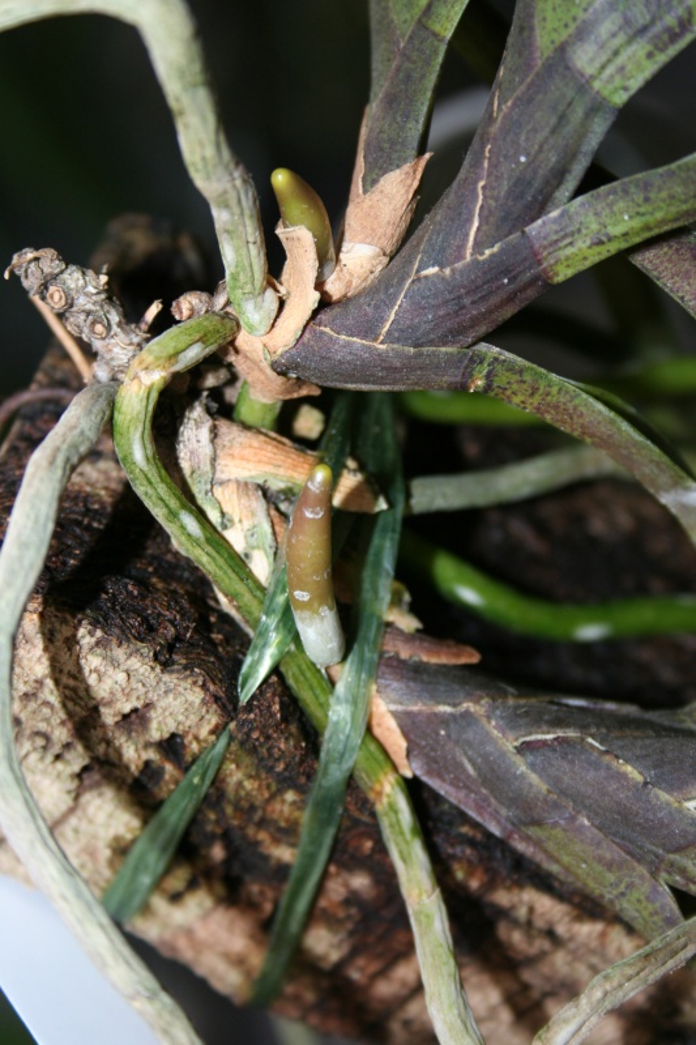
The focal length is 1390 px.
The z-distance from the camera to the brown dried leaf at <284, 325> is 5.9 inches.
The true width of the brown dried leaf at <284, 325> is 0.3 inches.
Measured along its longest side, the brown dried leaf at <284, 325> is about 0.7 inches.
